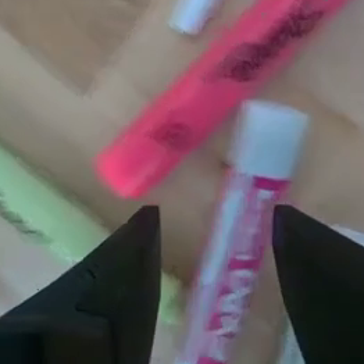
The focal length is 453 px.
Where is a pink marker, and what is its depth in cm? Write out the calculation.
Position in the image: (231, 273)
Edges: (209, 244), (261, 258)
Apparent size = √((261 - 209)² + (258 - 244)²) = 54 px
True size ≈ 1.5 cm
Depth = focal length × true size / apparent size = 453 × 1.5 / 54 = 12.6 cm
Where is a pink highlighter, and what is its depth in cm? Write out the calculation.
Position in the image: (268, 29)
Edges: (254, 5), (296, 49)
Apparent size = √((296 - 254)² + (49 - 5)²) = 61 px
True size ≈ 1.6 cm
Depth = focal length × true size / apparent size = 453 × 1.6 / 61 = 11.9 cm
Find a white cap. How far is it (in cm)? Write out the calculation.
Position in the image: (268, 140)
Edges: (258, 175), (278, 104)
Apparent size = √((278 - 258)² + (175 - 104)²) = 74 px
True size ≈ 1.9 cm
Depth = focal length × true size / apparent size = 453 × 1.9 / 74 = 11.6 cm
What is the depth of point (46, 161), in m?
0.153
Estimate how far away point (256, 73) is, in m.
0.119
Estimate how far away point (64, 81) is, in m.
0.146
